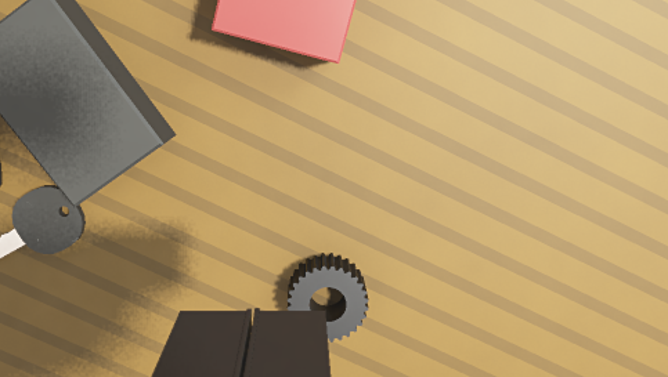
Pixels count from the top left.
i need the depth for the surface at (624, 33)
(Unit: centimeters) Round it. 22 cm
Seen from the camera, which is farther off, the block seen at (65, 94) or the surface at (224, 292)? The surface at (224, 292)
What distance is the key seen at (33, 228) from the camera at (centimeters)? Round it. 23 cm
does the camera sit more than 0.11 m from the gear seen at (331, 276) Yes
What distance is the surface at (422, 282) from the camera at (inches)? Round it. 10 in
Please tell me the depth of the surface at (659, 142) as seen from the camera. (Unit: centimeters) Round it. 23 cm
